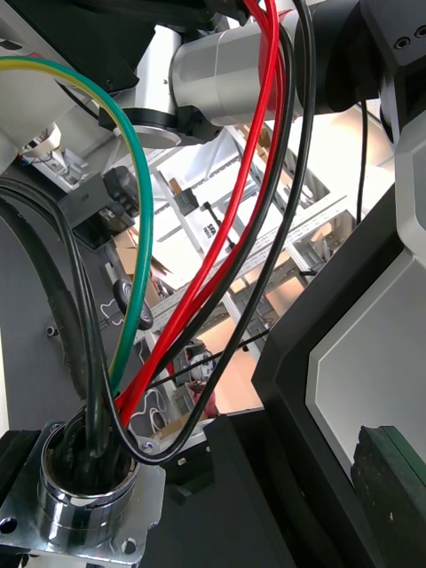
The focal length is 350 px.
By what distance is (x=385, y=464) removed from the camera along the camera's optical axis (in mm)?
89

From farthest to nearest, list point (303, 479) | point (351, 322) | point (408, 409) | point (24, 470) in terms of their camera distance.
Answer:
1. point (303, 479)
2. point (351, 322)
3. point (408, 409)
4. point (24, 470)

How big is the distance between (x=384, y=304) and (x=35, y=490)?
0.164m

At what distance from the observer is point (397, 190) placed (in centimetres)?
18.0

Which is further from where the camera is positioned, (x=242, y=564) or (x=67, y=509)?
(x=242, y=564)

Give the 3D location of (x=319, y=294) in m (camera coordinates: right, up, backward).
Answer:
(0.067, -0.007, -0.215)

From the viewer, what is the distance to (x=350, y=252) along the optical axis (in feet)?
0.695

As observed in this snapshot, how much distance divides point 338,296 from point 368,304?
1.8 centimetres

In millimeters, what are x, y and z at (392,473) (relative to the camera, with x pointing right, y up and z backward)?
(45, -47, -85)

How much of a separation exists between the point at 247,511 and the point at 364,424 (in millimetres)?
100

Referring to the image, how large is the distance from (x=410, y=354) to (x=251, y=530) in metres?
0.143

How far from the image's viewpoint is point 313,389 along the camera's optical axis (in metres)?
0.190

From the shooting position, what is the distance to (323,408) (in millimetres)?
184

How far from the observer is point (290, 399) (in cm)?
20.4

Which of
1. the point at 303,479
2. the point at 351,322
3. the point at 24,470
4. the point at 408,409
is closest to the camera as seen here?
the point at 24,470

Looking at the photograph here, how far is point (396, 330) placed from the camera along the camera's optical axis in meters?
0.168

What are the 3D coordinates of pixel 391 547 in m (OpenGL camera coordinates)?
(0.045, -0.066, -0.086)

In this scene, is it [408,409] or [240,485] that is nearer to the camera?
[408,409]

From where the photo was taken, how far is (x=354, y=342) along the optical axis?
18.0 centimetres

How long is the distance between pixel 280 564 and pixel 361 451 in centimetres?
14.4

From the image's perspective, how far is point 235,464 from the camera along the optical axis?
227mm

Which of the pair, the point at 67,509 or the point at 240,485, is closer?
the point at 67,509

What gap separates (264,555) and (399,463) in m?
0.161
